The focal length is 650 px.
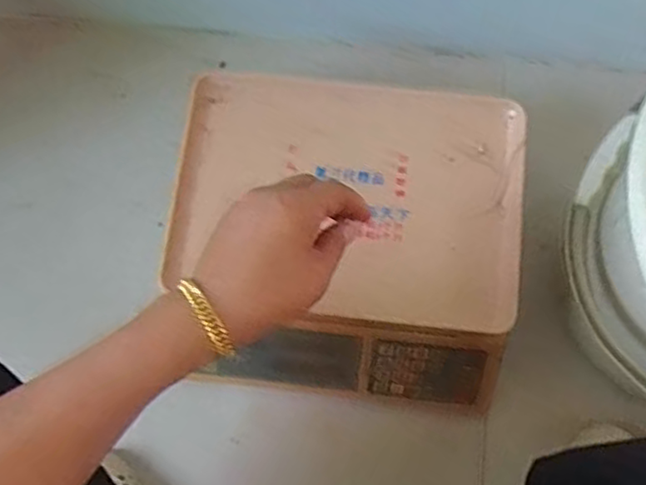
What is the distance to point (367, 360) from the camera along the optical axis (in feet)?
2.113

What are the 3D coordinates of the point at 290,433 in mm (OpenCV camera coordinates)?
(-34, 205, 698)

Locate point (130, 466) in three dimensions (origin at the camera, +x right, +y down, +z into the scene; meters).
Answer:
(-0.196, 0.227, 0.664)

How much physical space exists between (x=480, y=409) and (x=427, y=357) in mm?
83

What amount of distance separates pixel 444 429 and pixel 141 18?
58.3 cm

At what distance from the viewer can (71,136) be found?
30.88 inches

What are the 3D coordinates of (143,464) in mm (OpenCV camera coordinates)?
(-184, 227, 669)

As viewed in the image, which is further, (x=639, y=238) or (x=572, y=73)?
(x=572, y=73)

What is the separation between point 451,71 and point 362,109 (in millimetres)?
196

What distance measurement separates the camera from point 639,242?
0.416m

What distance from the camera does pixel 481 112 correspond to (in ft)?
2.107

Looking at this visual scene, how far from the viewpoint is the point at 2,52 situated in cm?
82.8

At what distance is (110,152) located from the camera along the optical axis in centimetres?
79.2

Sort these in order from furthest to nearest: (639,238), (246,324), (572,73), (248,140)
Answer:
(572,73) > (248,140) > (639,238) > (246,324)

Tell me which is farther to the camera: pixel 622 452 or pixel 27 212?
pixel 27 212

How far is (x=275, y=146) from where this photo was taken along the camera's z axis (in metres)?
0.648

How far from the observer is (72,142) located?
30.87 inches

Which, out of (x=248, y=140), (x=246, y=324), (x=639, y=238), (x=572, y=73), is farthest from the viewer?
(x=572, y=73)

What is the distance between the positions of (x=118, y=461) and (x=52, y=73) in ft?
1.483

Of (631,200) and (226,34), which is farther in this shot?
(226,34)

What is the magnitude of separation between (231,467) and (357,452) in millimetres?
134

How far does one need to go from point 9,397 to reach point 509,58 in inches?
26.33

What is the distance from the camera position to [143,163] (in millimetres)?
794
